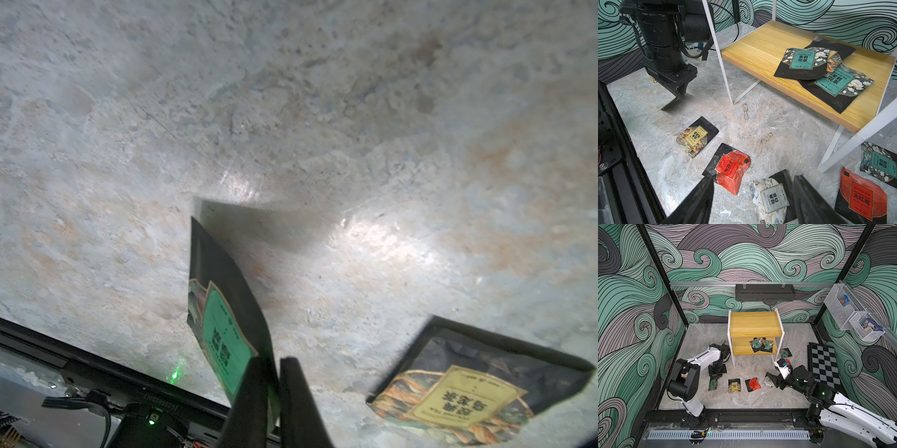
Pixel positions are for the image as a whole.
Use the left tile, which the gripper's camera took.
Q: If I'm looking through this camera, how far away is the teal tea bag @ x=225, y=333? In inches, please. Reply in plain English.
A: The teal tea bag @ x=225, y=333 sits 4.1 inches from the camera.
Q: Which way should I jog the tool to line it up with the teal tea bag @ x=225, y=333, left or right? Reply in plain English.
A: Relative to the gripper, the teal tea bag @ x=225, y=333 is on the left.
